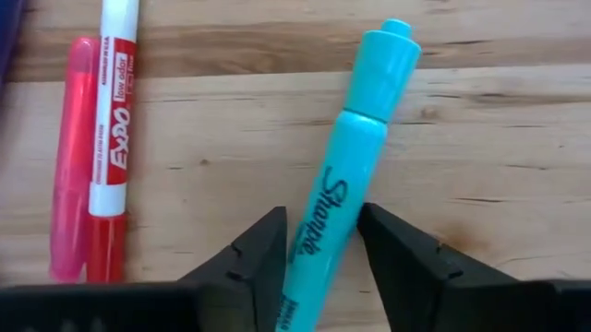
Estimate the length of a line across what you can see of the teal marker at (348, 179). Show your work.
Physical size ≈ 1.6 cm
Endpoints: (319, 169), (367, 186)
Size in the image = √((367 - 319)² + (186 - 169)²) = 51 px
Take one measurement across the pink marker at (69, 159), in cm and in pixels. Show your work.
Physical size ≈ 1.1 cm
Endpoints: (57, 159), (91, 161)
Size in the image = √((91 - 57)² + (161 - 159)²) = 34 px
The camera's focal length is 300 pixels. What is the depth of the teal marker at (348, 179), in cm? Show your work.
Distance from the camera = focal length × physical size / size in the image = 300 × 1.6 / 51 = 9.4 cm
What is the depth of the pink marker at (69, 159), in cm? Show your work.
Distance from the camera = focal length × physical size / size in the image = 300 × 1.1 / 34 = 9.7 cm
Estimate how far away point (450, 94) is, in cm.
10.0
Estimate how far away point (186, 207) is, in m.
0.108
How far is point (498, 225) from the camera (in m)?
0.105
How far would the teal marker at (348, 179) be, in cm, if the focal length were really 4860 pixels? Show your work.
Distance from the camera = focal length × physical size / size in the image = 4860 × 1.6 / 51 = 152.5 cm
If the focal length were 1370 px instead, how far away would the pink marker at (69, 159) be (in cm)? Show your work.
Distance from the camera = focal length × physical size / size in the image = 1370 × 1.1 / 34 = 44.3 cm
